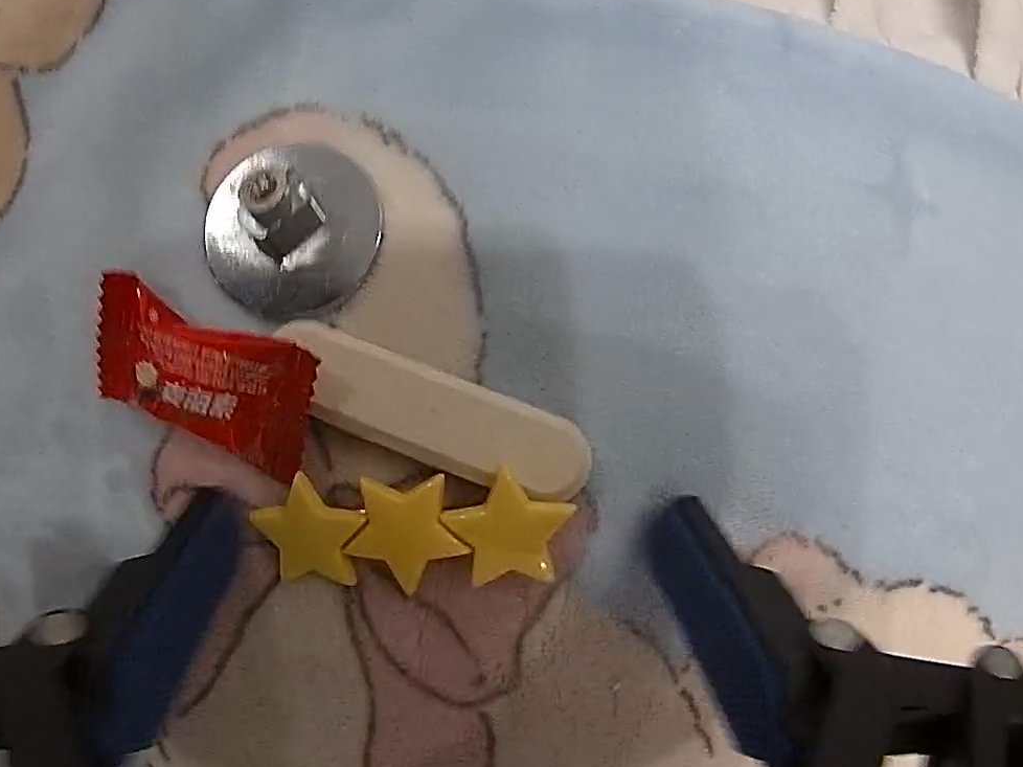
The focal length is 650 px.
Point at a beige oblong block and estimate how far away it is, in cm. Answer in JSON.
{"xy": [442, 420], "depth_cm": 10.9}
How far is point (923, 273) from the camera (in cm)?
11.9
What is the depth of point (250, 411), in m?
0.103
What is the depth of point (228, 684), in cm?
10.5
